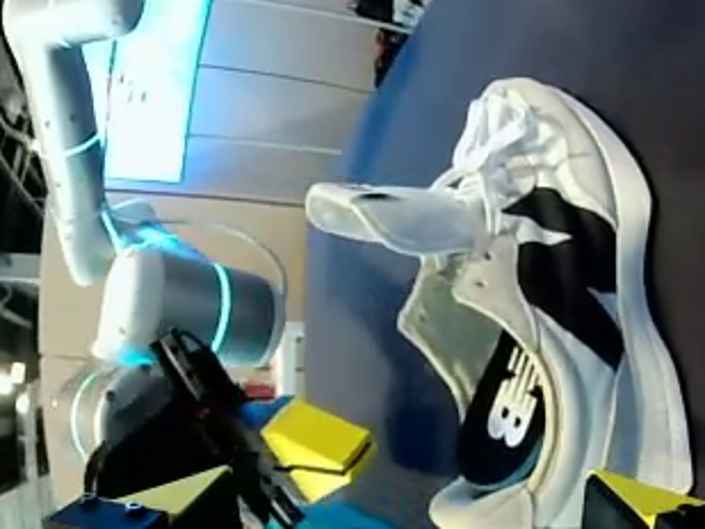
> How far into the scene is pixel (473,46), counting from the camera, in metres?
Roughly 0.444 metres from the viewpoint.
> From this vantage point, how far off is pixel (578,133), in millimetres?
Close to 225 millimetres.
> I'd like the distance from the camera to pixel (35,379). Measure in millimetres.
Estimated at 5236 millimetres.
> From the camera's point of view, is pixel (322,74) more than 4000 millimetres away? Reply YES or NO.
NO
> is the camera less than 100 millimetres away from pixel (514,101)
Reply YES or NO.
NO
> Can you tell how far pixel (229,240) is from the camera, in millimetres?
2255 millimetres or so.
